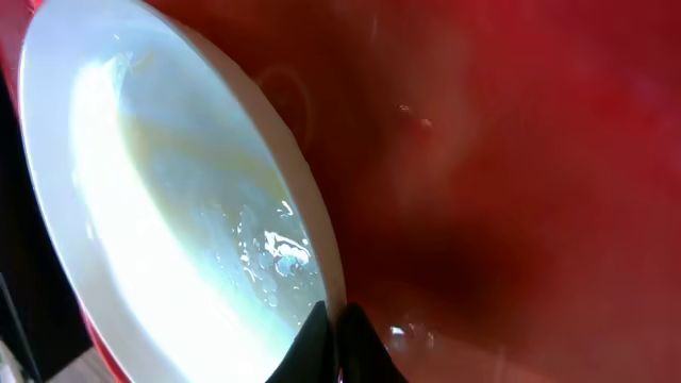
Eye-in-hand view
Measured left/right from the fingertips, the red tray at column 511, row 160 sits 4 centimetres right.
